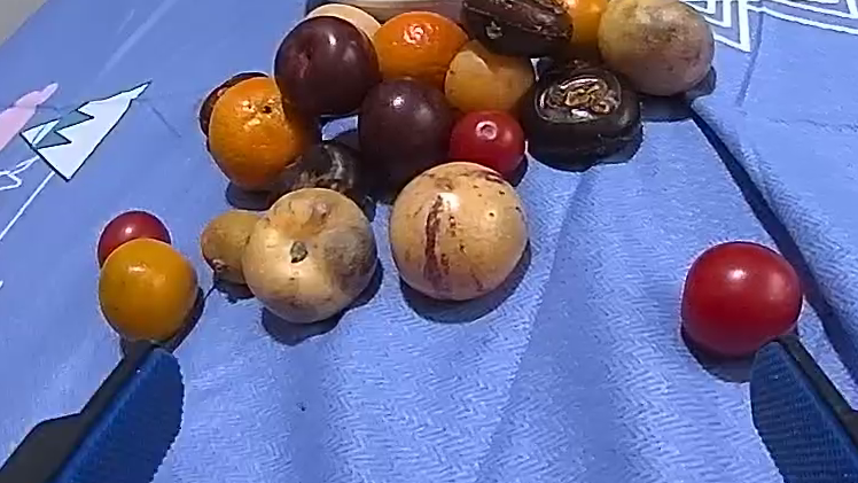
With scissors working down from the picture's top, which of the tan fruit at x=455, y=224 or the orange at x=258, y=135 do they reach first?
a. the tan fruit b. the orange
b. the orange
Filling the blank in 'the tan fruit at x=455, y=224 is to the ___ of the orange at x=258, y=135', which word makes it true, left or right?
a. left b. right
b. right
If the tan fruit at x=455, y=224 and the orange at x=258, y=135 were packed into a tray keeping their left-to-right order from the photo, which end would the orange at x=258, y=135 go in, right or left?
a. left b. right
a. left
